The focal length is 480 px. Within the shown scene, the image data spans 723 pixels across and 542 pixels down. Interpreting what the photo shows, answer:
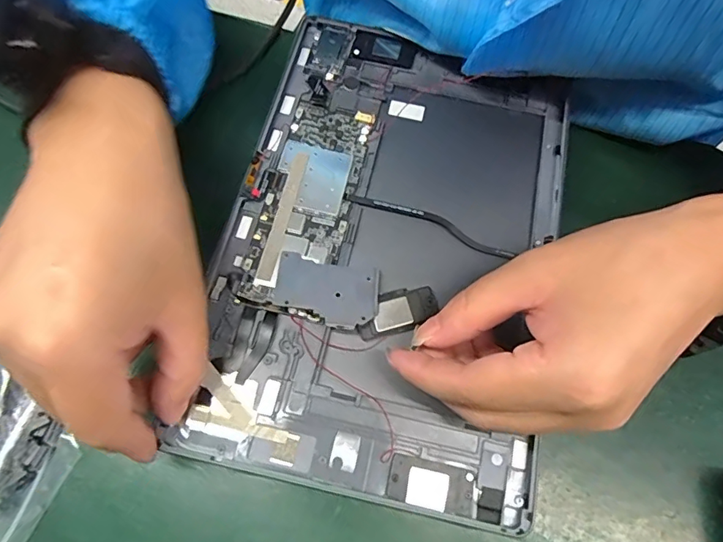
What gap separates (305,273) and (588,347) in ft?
0.428

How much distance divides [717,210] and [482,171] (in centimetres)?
12.3

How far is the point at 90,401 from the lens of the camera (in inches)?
6.25

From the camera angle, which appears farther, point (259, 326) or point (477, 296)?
point (259, 326)

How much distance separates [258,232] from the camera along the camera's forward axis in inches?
9.74

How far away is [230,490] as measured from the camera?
0.230 meters

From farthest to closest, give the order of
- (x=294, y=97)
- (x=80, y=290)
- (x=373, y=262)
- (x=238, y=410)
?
(x=294, y=97) → (x=373, y=262) → (x=238, y=410) → (x=80, y=290)

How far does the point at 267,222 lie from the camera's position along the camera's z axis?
0.820 ft

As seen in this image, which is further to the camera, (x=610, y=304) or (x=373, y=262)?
(x=373, y=262)

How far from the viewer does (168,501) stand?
0.226m

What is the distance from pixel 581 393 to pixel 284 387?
12.6cm

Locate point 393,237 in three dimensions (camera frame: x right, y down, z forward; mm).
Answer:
(17, -18, 251)

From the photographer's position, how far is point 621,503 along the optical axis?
9.07 inches

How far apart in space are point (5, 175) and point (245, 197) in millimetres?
153

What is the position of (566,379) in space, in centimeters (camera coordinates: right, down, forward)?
(6.7, 3.5, 15.7)

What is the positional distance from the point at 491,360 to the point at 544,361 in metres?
0.019

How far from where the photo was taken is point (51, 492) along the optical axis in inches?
8.68

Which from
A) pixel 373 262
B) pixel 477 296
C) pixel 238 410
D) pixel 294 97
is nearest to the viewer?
pixel 477 296

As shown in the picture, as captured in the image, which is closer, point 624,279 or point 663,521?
point 624,279

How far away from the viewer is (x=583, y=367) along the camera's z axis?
157 mm

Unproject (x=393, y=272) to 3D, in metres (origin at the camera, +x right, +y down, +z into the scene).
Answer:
(0.016, 0.001, 0.244)

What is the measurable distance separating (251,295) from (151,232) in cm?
7.0

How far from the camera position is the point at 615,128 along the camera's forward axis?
290mm
